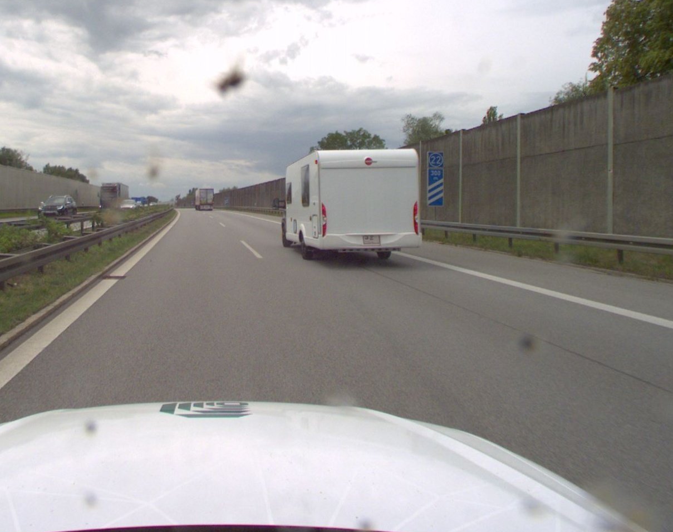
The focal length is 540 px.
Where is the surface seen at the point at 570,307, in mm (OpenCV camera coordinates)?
(2952, 490, 8468)

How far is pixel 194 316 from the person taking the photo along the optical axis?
6.97m

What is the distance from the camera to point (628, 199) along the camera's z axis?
610 inches

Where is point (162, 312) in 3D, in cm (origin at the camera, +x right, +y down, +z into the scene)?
(-240, 65, 713)

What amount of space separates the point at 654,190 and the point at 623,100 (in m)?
2.48

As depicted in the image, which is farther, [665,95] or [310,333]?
[665,95]

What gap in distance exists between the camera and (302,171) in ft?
45.7

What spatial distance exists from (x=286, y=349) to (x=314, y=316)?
1612 millimetres

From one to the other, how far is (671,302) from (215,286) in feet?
21.8

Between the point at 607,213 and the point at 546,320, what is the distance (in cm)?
994

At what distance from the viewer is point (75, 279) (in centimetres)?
878

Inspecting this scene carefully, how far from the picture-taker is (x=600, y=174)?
16.3 meters

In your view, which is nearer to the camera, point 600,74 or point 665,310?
point 665,310

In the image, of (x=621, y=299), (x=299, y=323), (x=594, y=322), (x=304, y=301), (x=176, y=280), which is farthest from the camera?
(x=176, y=280)

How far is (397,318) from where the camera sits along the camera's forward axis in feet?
24.1

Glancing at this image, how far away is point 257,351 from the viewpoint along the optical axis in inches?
217

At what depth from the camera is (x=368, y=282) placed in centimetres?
1040

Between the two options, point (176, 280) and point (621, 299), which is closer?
point (621, 299)

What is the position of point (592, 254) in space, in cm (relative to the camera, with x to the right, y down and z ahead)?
(552, -37, 1438)

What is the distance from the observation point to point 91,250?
41.9 ft

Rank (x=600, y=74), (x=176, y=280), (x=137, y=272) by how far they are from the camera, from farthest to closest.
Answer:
(x=600, y=74)
(x=137, y=272)
(x=176, y=280)

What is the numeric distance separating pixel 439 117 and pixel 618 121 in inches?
2118

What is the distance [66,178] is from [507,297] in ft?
230
